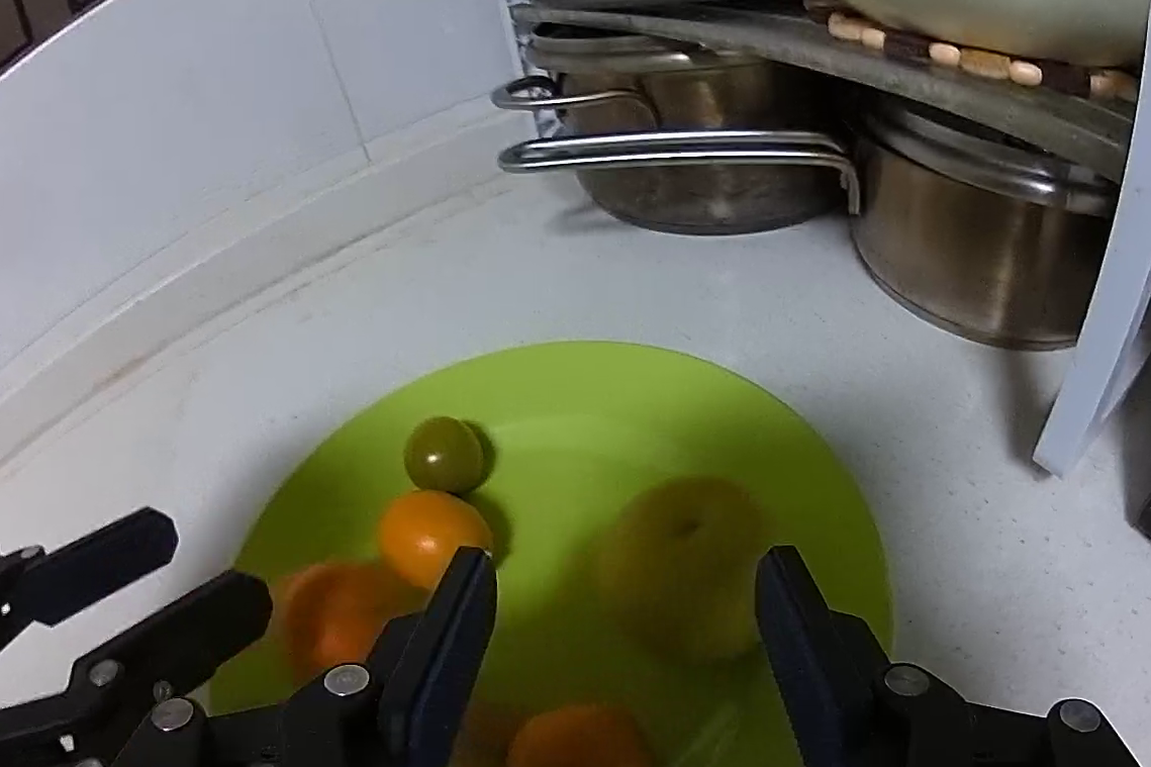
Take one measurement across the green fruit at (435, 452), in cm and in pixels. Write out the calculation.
True size ≈ 2.9 cm
Opposite edges: (404, 447), (485, 461)
Apparent size = √((485 − 404)² + (461 − 447)²) = 82 px
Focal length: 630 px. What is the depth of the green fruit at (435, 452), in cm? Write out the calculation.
Depth = focal length × true size / apparent size = 630 × 2.9 / 82 = 22.3 cm
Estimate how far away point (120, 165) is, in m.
0.295
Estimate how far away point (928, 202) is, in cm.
21.8
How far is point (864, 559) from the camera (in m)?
0.161
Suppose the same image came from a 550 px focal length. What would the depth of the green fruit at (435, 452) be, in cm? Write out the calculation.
Depth = focal length × true size / apparent size = 550 × 2.9 / 82 = 19.5 cm
